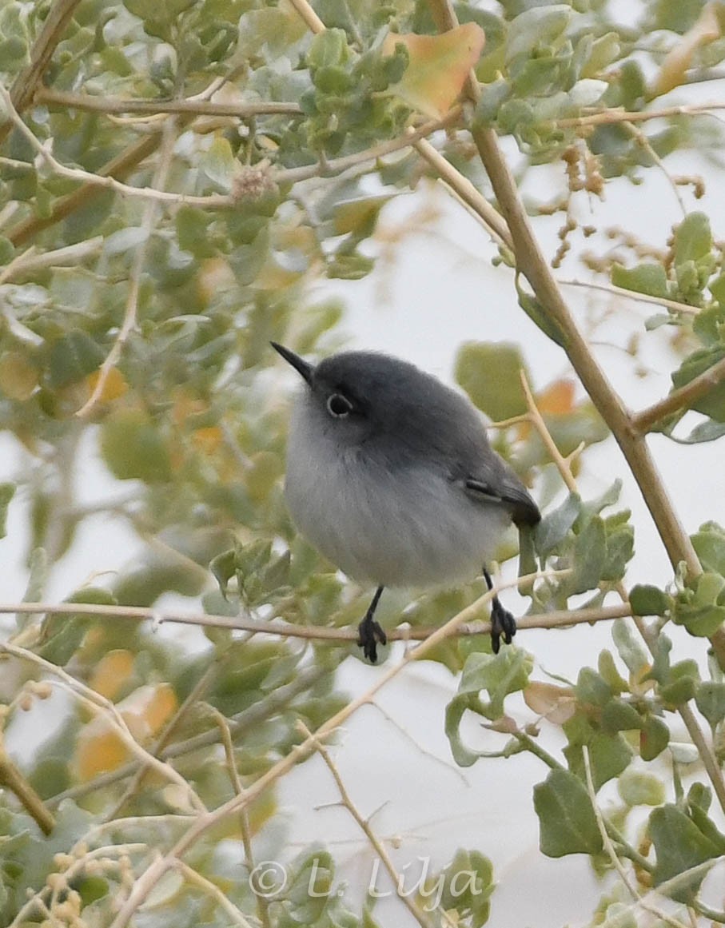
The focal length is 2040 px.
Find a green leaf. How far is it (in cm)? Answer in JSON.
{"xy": [565, 817], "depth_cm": 35.6}
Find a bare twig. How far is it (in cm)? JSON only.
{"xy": [162, 105], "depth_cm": 35.2}
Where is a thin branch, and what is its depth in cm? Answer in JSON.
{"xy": [133, 275], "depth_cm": 37.2}
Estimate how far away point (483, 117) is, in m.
0.335
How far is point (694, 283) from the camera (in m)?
0.376
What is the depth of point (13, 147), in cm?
37.0
